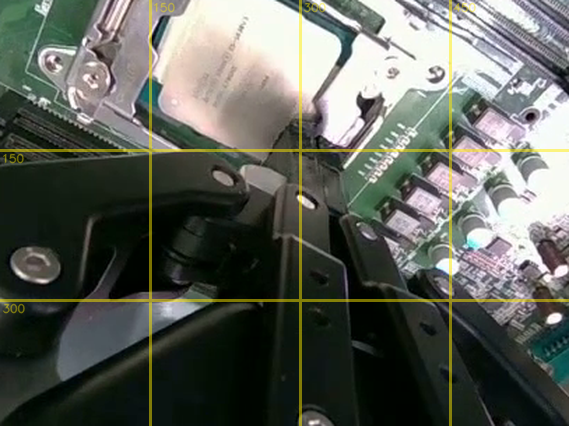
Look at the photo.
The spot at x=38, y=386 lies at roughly 0.067m from the camera.
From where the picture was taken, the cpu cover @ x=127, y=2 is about 0.141m away.
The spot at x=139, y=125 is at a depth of 0.164m.
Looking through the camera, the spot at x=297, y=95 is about 0.153m away.
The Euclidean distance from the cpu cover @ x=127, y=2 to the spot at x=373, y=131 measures 0.076m.
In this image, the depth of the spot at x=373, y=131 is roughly 0.159m.
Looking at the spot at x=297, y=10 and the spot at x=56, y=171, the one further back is the spot at x=297, y=10.
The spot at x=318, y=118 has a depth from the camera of 0.157m.
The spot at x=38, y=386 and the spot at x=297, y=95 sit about 0.107m from each other.
